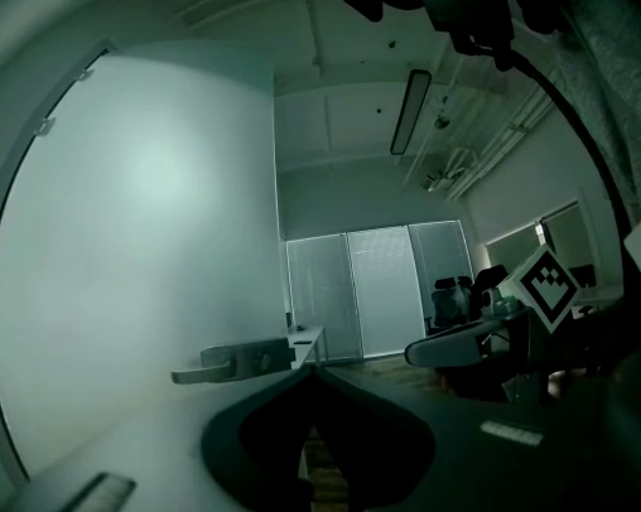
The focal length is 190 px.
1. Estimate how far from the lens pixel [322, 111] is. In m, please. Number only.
2.46
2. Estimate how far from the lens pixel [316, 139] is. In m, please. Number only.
2.99
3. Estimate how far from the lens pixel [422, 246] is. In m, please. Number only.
3.33
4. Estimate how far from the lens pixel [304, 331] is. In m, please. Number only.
2.56
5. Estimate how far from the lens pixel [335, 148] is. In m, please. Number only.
3.24
